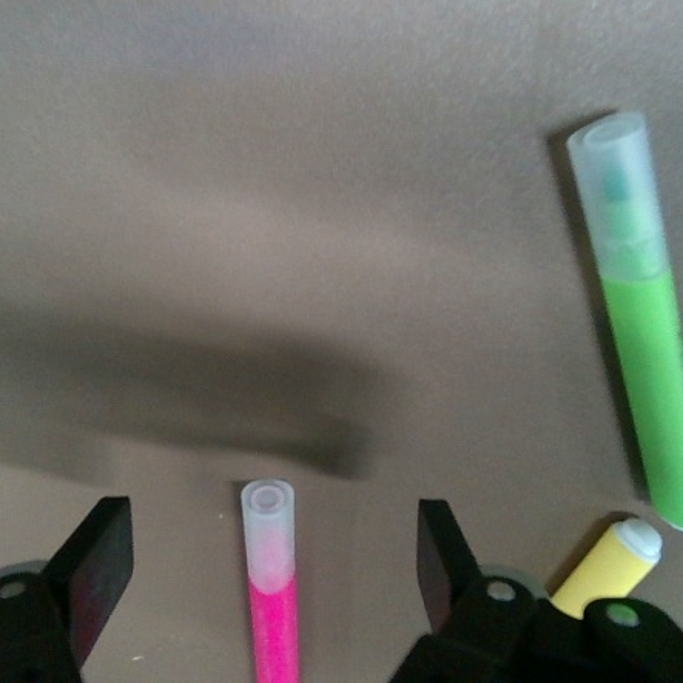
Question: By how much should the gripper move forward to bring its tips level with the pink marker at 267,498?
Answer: Close to 0.6 in.

